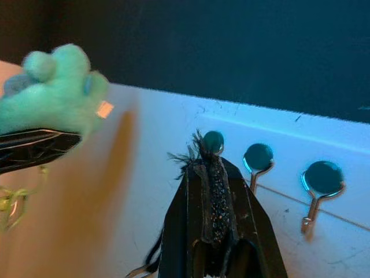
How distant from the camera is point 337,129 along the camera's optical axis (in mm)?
132

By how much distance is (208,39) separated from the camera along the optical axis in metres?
0.201

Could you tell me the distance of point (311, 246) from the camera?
126 mm

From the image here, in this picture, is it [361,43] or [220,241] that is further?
[361,43]

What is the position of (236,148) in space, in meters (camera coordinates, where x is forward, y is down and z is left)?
(0.165, 0.009, -0.036)

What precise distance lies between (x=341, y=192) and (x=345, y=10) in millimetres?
104

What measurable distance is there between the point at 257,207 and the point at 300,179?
0.244ft

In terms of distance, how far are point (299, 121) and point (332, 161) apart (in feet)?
0.103

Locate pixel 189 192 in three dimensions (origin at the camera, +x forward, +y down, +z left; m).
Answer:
(0.082, 0.020, -0.002)

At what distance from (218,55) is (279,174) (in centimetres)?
10.5

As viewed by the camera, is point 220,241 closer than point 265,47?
Yes

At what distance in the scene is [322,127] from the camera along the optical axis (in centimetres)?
13.7

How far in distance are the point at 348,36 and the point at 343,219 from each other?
10.1cm

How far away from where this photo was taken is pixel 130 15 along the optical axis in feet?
0.959

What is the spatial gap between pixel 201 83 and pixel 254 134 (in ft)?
0.215

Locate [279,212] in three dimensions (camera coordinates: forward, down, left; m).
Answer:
(0.140, 0.045, -0.056)

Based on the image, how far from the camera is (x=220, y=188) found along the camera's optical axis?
83 mm

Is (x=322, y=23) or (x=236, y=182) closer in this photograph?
(x=236, y=182)

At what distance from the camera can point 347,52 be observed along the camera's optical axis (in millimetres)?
132

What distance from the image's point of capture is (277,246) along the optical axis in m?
0.066

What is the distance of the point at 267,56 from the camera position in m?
0.162
